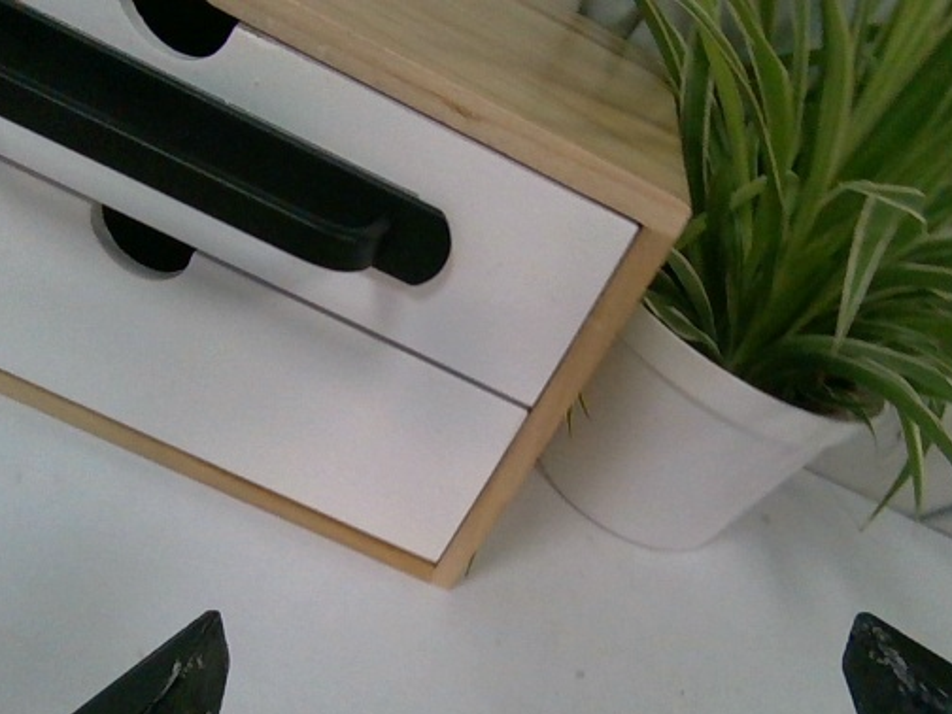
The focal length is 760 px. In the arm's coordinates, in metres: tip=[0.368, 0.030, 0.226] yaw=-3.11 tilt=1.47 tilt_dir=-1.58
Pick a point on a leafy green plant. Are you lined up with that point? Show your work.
Leafy green plant: at (818, 172)
Going straight down, the gripper lands: below the image
Gap right in the image ≈ 0.138 m
Gap up in the image ≈ 0.267 m
Image right, in the arm's axes = (cos(yaw), sin(yaw)) = (cos(-3.11), sin(-3.11)) = (-1.000, -0.032)
Image up, in the arm's axes = (-sin(yaw), cos(yaw)) = (0.032, -1.000)
Move = gap right * image right + gap up * image up = 0.138 * (-1.000, -0.032) + 0.267 * (0.032, -1.000) = (-0.129, -0.271) m
Target = tip + move = (0.368, 0.030) + (-0.129, -0.271) = (0.239, -0.241) m
Distance to move = sqrt((-0.129)^2 + (-0.271)^2) = 0.300 m
Lined up (within 0.02 m)? 0.300 >= 0.02, so no
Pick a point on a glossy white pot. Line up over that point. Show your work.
Glossy white pot: at (688, 444)
Going straight down, the gripper lands: below the image
Gap right in the image ≈ 0.152 m
Gap up in the image ≈ 0.250 m
Image right, in the arm's axes = (cos(yaw), sin(yaw)) = (cos(-3.11), sin(-3.11)) = (-1.000, -0.032)
Image up, in the arm's axes = (-sin(yaw), cos(yaw)) = (0.032, -1.000)
Move = gap right * image right + gap up * image up = 0.152 * (-1.000, -0.032) + 0.250 * (0.032, -1.000) = (-0.144, -0.255) m
Target = tip + move = (0.368, 0.030) + (-0.144, -0.255) = (0.224, -0.225) m
Distance to move = sqrt((-0.144)^2 + (-0.255)^2) = 0.293 m
Already lined up (within 0.02 m)? 0.293 >= 0.02, so no
